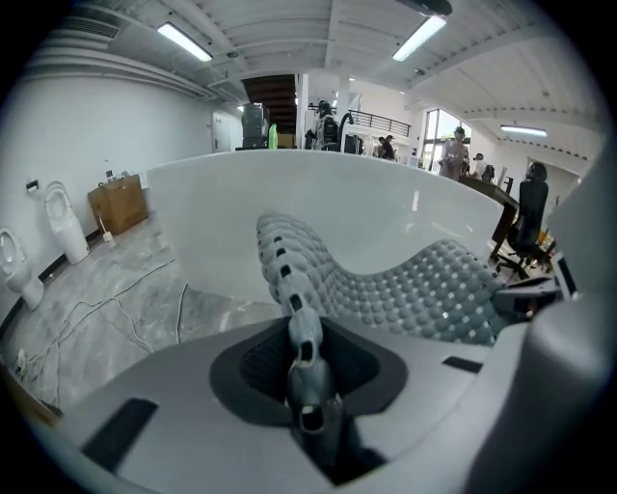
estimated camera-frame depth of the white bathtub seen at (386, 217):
398 millimetres
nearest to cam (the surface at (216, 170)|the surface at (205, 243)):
The surface at (216, 170)
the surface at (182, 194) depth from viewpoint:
397 millimetres
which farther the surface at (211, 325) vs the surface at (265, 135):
The surface at (265, 135)
